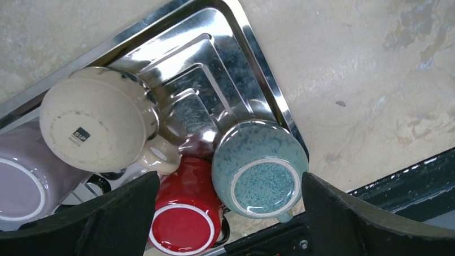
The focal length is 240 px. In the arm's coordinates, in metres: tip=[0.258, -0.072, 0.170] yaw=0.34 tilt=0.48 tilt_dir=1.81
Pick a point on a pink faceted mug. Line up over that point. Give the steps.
Pink faceted mug: at (39, 180)
Going straight down, the gripper lands at: (228, 110)
Offset right in the picture ≈ -0.173 m
Offset up in the picture ≈ -0.040 m
Picture right, in the arm's axes = (cos(yaw), sin(yaw)) = (cos(0.34), sin(0.34)) = (0.943, 0.333)
Picture up, in the arm's axes = (-sin(yaw), cos(yaw)) = (-0.333, 0.943)
Move = offset right * picture right + offset up * picture up = -0.173 * (0.943, 0.333) + (-0.040) * (-0.333, 0.943) = (-0.150, -0.095) m
Goal = tip + move = (0.258, -0.072) + (-0.150, -0.095) = (0.108, -0.167) m
Length of the move = sqrt((-0.150)^2 + (-0.095)^2) = 0.178 m
Lined up already (within 0.02 m)? 0.178 >= 0.02, so no
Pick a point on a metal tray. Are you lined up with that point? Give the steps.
Metal tray: at (188, 48)
Going straight down, the gripper lands at: (228, 110)
Offset right in the picture ≈ -0.044 m
Offset up in the picture ≈ 0.072 m
Picture right, in the arm's axes = (cos(yaw), sin(yaw)) = (cos(0.34), sin(0.34)) = (0.943, 0.333)
Picture up, in the arm's axes = (-sin(yaw), cos(yaw)) = (-0.333, 0.943)
Move = offset right * picture right + offset up * picture up = -0.044 * (0.943, 0.333) + 0.072 * (-0.333, 0.943) = (-0.065, 0.053) m
Goal = tip + move = (0.258, -0.072) + (-0.065, 0.053) = (0.193, -0.019) m
Length of the move = sqrt((-0.065)^2 + 0.053^2) = 0.084 m
Lined up (within 0.02 m)? 0.084 >= 0.02, so no
